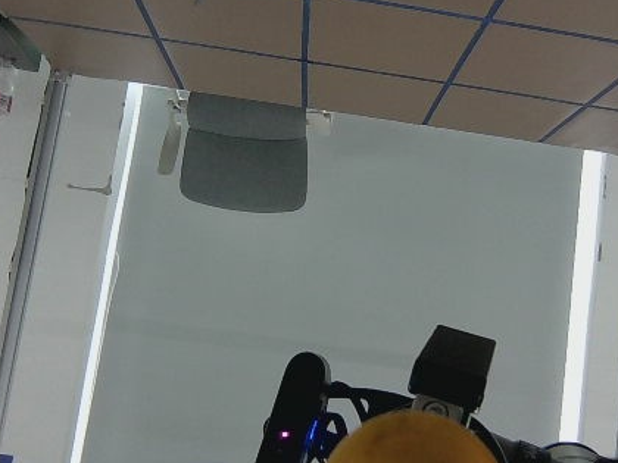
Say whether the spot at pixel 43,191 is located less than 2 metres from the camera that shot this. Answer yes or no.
Yes

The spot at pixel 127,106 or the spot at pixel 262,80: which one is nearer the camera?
The spot at pixel 262,80

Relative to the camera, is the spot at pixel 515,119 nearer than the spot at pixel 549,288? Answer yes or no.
Yes

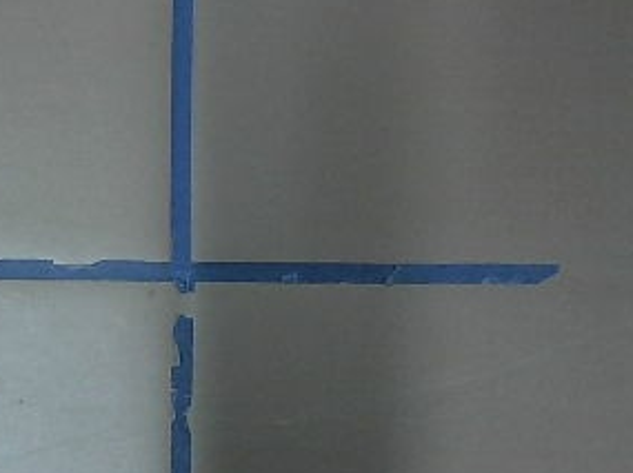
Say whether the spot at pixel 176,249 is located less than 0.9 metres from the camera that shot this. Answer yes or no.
Yes

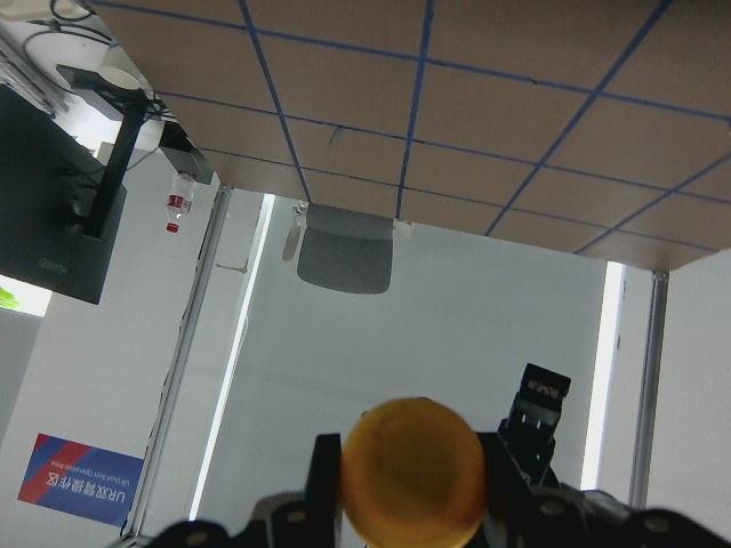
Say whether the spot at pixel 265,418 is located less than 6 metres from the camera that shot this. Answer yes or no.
Yes

